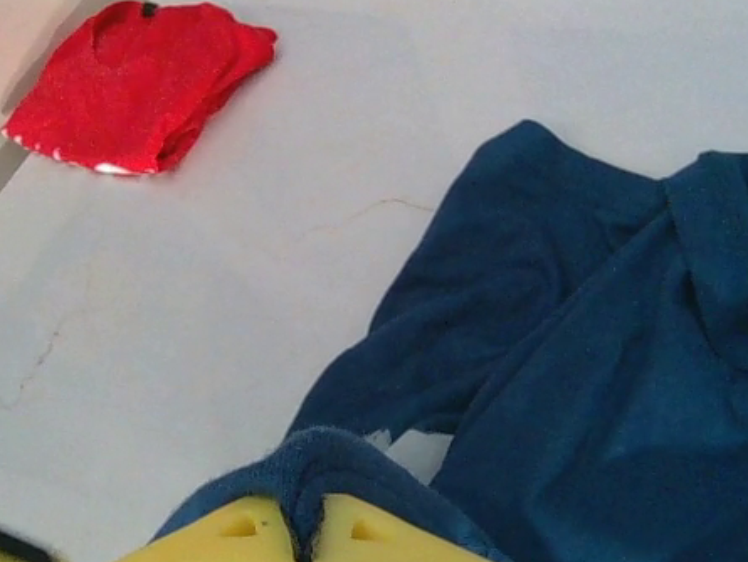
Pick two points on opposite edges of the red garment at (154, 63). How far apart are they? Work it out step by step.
Actual size: about 19.6 cm
Edges: (67, 161), (209, 4)
Size in the image = sqrt((209 - 67)^2 + (161 - 4)^2) = 212 px
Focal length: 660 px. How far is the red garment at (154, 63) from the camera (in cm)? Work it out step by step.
Distance from the camera = focal length * actual size / size in the image = 660 * 19.6 / 212 = 61.0 cm
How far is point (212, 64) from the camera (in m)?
0.56
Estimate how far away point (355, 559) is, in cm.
7.2
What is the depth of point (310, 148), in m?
0.52
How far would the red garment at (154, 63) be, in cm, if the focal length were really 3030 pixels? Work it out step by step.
Distance from the camera = focal length * actual size / size in the image = 3030 * 19.6 / 212 = 280.1 cm
